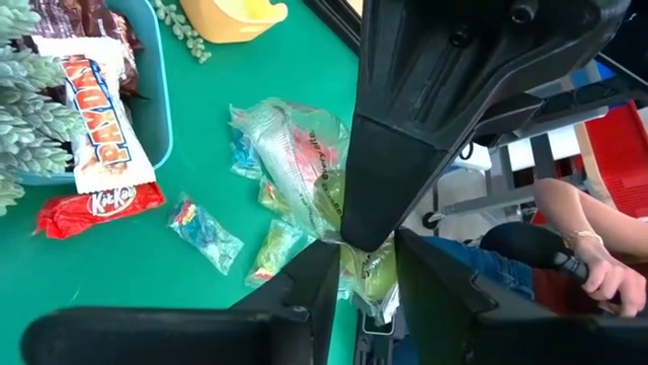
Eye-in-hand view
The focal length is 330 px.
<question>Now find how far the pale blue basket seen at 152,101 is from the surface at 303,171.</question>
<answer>20.7 cm</answer>
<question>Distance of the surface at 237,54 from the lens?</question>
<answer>38.3 cm</answer>
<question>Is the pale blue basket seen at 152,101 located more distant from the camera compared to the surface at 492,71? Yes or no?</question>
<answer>yes</answer>
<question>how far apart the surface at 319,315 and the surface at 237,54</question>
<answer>37.9 cm</answer>
